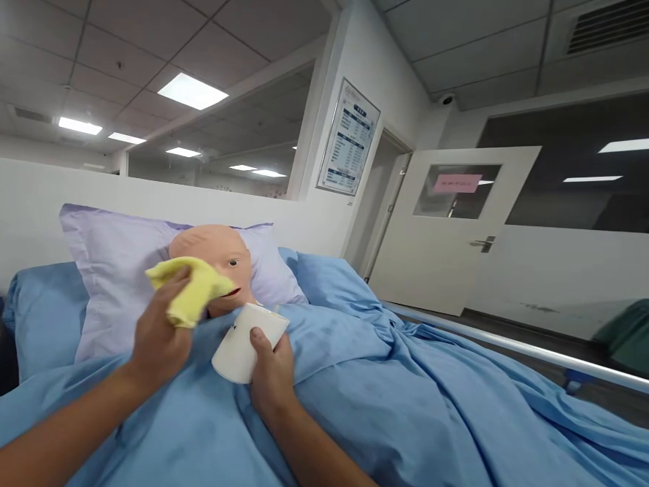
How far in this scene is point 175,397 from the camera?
0.231m

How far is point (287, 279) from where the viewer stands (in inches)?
25.59

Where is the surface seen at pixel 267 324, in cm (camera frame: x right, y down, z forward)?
(-7.0, 14.5, 30.2)

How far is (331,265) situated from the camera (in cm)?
81.7

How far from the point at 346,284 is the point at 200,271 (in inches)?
22.94

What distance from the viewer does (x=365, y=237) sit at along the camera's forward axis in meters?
3.290

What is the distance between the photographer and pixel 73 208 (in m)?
0.285

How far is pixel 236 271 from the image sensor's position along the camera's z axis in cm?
37.4

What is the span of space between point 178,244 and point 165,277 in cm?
12.3

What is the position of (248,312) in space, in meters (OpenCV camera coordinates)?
(-0.099, 0.129, 0.308)

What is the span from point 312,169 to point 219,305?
1.353m

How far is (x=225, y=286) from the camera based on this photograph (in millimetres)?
242

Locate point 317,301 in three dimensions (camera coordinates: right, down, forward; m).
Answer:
(-0.020, 0.220, 0.708)

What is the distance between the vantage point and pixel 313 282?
75.5 centimetres

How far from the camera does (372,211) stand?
3086 mm
